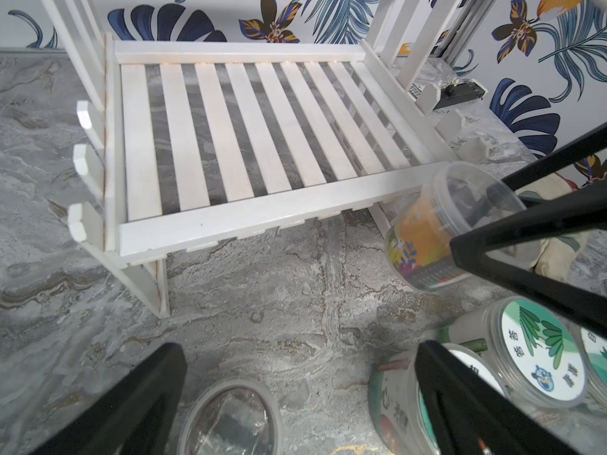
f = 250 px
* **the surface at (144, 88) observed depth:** 8.6 inches.
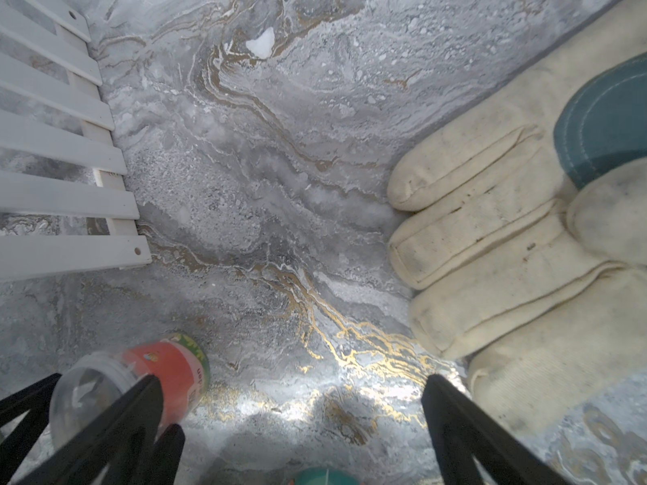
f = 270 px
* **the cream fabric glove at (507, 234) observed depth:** 5.9 inches.
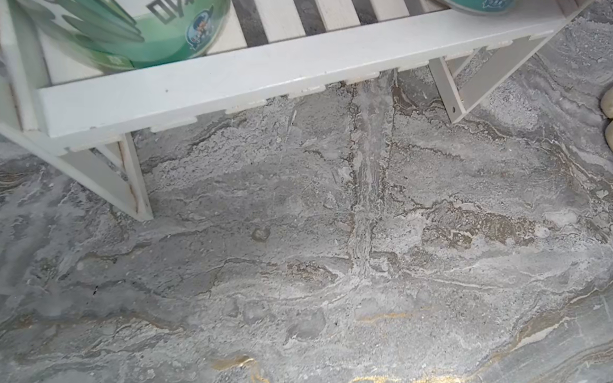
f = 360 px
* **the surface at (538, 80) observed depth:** 14.3 inches.
